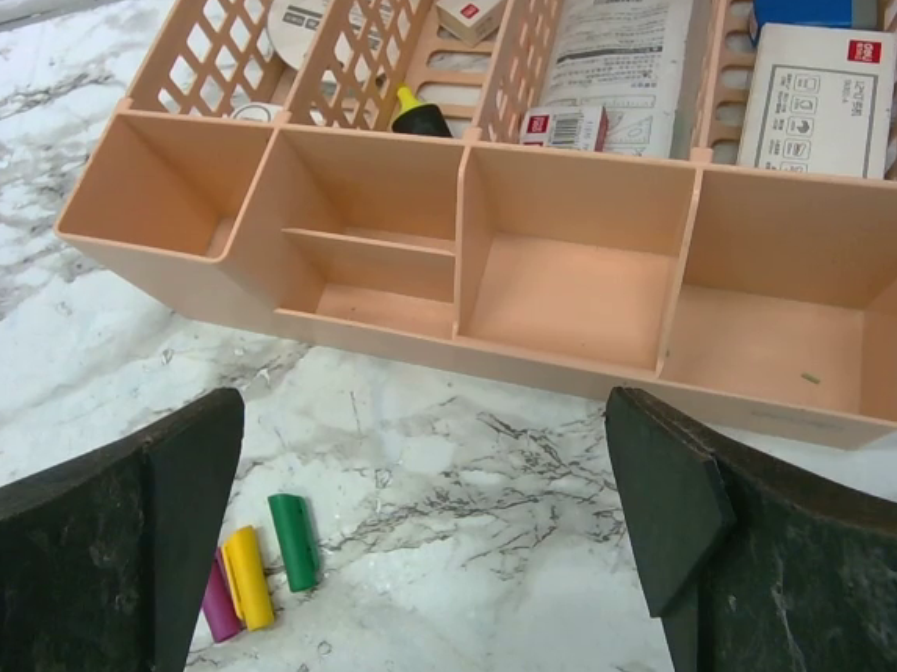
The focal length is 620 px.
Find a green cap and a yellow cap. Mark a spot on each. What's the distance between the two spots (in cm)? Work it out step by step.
Green cap: at (290, 517), depth ≈ 26.5 cm
Yellow cap: at (241, 560), depth ≈ 26.2 cm
Gap in the image plane ≈ 2.6 cm
Depth gap = 26.5 − 26.2 = 0.3 cm
Straight-line distance = √(gap in the image plane² + depth gap²) = √(2.6² + 0.3²) = 2.6 cm
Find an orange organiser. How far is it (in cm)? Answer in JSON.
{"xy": [774, 301], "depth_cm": 26.6}
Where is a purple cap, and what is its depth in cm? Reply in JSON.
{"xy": [218, 603], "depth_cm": 25.9}
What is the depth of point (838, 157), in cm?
24.5
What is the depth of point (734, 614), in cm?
8.5
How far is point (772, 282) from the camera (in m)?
0.257
